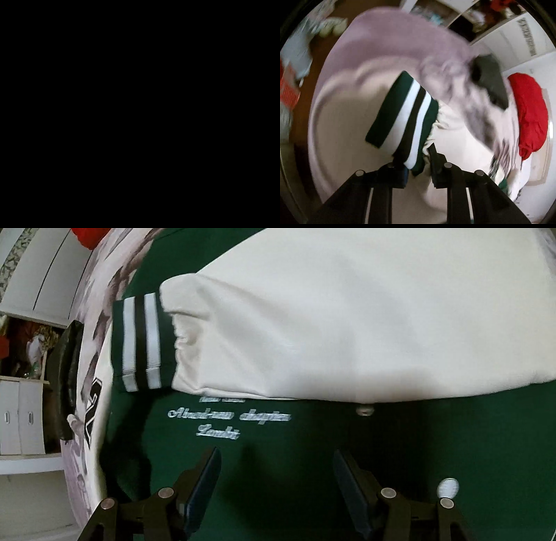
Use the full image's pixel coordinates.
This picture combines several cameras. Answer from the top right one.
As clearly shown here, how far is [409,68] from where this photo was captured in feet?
0.624

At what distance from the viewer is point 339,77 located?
0.138 m

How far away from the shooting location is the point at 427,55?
0.694 feet

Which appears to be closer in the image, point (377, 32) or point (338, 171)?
point (338, 171)

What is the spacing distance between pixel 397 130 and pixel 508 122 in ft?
1.957

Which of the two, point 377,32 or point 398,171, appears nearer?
point 398,171

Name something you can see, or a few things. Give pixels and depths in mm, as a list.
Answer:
- bed (387, 39): 174 mm

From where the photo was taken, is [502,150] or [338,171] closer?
[338,171]

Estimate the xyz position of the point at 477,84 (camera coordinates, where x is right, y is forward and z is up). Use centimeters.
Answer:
(19.1, 29.4, 11.2)

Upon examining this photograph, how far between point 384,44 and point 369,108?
137mm

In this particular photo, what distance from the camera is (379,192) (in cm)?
4.9

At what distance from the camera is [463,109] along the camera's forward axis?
0.229 metres

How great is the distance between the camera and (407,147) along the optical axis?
0.082m

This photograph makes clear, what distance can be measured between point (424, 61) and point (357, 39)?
15.5 centimetres

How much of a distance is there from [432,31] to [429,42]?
0.077 meters

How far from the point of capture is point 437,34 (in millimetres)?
255

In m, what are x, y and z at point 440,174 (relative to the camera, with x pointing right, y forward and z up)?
(0.016, 0.070, -0.041)

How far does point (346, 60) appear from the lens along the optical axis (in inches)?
5.59
